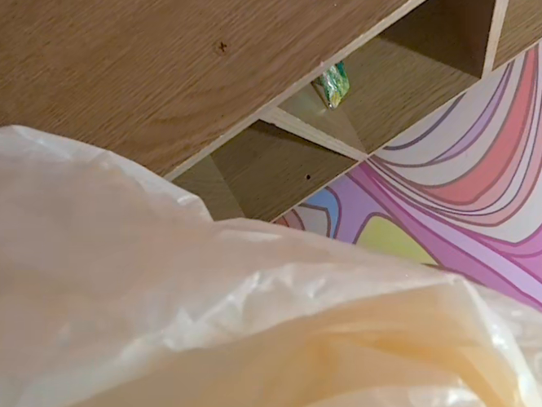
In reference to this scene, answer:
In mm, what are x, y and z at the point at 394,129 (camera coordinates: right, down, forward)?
(137, -75, 585)

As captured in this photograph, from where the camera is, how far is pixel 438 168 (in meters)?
0.631

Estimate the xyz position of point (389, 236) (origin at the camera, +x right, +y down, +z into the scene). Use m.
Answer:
(0.147, 0.038, 0.650)

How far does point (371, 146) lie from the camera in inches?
23.38

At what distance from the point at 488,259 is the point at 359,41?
0.409 m

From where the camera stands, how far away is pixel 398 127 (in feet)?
1.914

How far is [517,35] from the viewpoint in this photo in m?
0.538

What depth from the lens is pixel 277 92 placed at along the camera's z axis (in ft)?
0.959

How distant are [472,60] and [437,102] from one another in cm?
5.5

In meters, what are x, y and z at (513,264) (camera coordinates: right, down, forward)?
(0.284, 0.066, 0.595)

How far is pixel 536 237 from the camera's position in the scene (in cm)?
58.6

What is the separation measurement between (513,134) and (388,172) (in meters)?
0.153

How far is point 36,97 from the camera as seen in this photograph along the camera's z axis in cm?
33.8

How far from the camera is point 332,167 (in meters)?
0.603

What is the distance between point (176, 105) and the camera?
1.018ft
